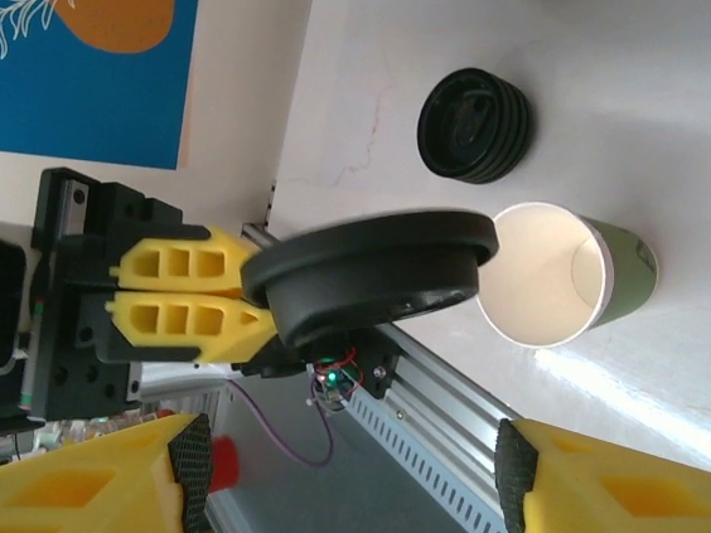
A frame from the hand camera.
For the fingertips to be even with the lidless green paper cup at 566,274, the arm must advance 268mm.
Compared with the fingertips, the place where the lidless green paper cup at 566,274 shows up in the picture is higher.
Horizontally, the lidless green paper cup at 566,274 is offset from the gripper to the right.
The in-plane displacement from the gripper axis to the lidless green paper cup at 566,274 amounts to 165mm to the right and 108mm down.
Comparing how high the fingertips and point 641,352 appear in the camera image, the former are lower.
